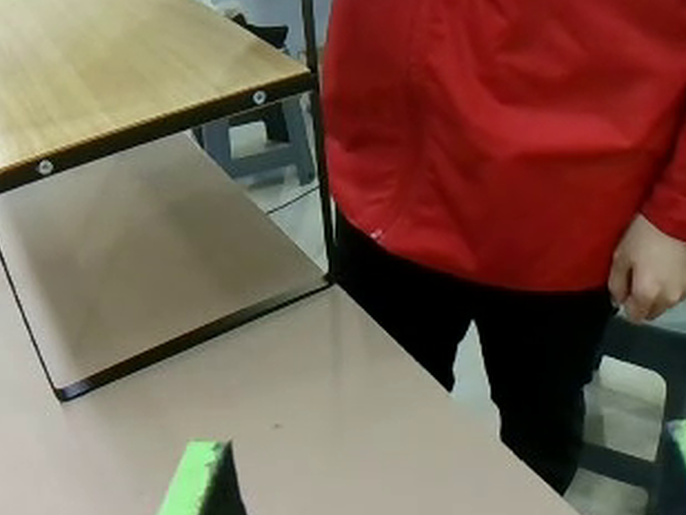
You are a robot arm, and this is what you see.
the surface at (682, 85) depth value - 20 inches.
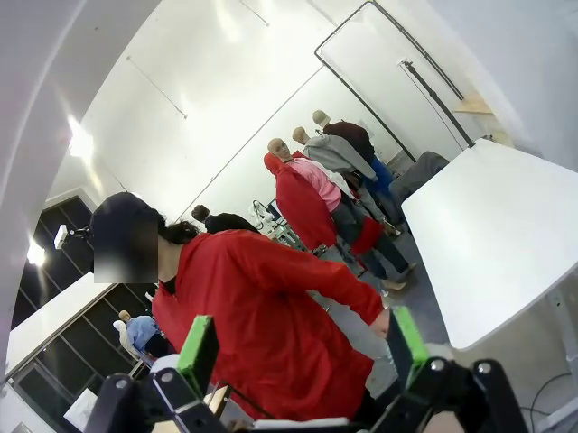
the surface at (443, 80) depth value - 130 inches.
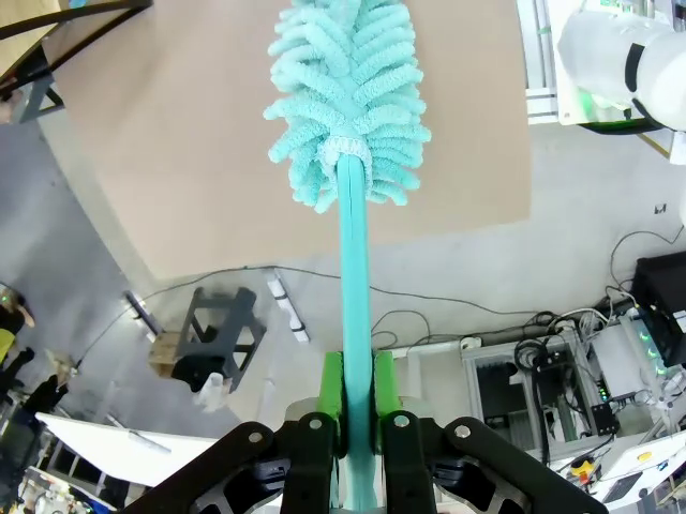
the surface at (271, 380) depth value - 61 inches.
